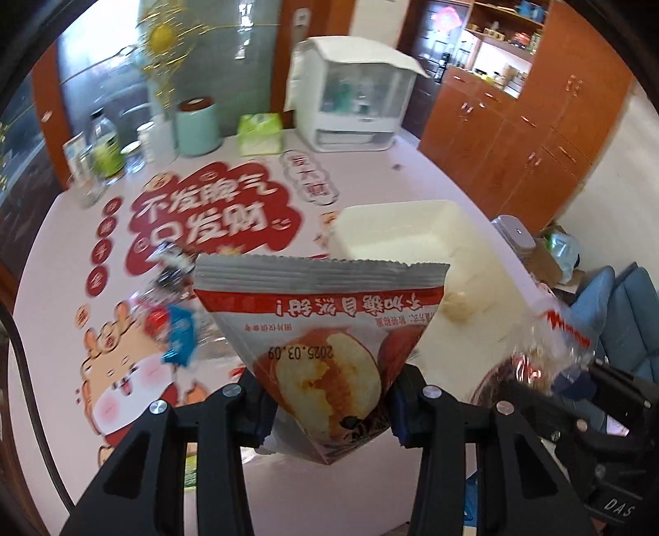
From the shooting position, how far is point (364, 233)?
1.256ft

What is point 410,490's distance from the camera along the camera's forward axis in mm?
217

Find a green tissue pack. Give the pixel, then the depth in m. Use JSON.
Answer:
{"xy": [260, 133], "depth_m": 0.488}

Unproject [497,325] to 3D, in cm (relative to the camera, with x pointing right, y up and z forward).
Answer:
(28.1, -7.7, 34.7)

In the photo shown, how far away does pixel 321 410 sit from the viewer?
0.236ft

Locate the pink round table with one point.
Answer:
[54, 256]

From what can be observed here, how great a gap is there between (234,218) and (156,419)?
0.397 meters

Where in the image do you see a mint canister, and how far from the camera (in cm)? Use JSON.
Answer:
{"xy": [197, 125], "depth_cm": 44.4}

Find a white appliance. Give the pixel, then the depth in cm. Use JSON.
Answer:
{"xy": [350, 95], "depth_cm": 47.1}

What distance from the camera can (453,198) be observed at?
22.17 inches

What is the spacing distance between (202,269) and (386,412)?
8.1 cm

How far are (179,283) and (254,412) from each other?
0.975 ft

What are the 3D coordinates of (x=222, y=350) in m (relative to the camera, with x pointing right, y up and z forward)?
(-0.115, -0.078, 0.253)

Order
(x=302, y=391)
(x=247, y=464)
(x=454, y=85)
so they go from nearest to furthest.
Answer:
(x=302, y=391) < (x=247, y=464) < (x=454, y=85)

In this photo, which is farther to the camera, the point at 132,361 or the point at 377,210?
the point at 377,210

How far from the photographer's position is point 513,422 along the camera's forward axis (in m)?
0.052

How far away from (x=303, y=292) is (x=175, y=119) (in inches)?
24.41

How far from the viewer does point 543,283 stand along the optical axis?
46.39 inches

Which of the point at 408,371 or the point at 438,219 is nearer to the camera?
the point at 408,371

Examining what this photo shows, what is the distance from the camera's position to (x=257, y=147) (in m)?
0.516

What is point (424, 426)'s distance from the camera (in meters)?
0.064
